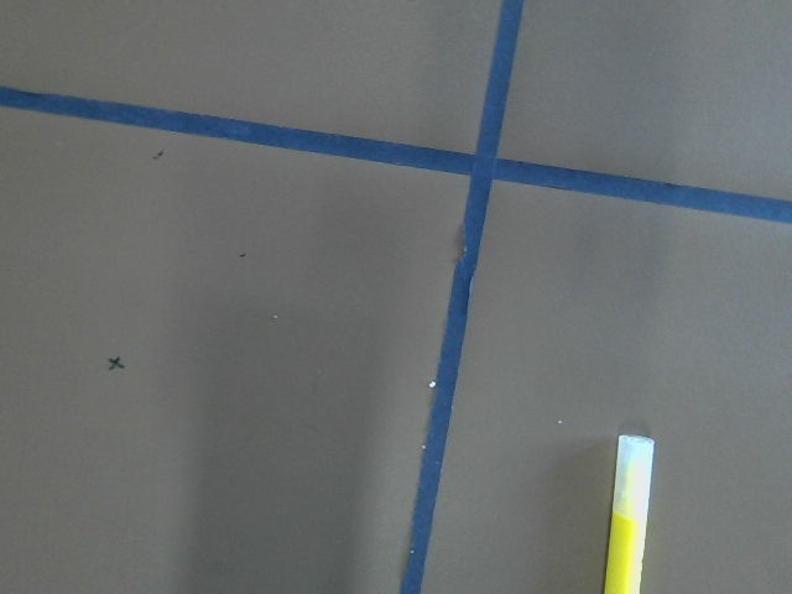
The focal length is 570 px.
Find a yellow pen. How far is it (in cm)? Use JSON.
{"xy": [636, 451], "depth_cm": 26.8}
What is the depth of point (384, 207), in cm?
26.3
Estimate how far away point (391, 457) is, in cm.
27.0
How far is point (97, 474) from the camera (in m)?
0.27
